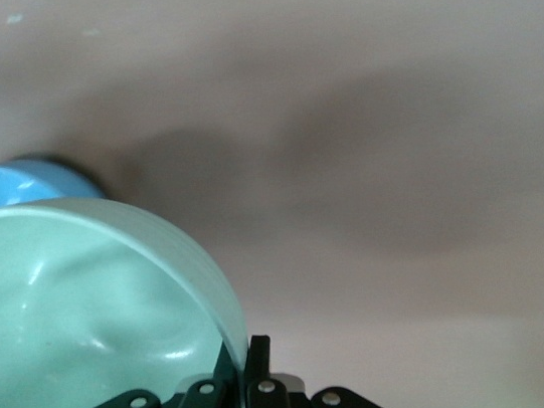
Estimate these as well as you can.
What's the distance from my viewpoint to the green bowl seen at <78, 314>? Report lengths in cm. 18.0 centimetres.
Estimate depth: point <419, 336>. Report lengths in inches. 13.0 inches.
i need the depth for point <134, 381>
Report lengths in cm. 18.3 centimetres.
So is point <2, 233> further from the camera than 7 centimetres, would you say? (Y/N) Y.
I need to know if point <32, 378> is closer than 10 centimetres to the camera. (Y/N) N.
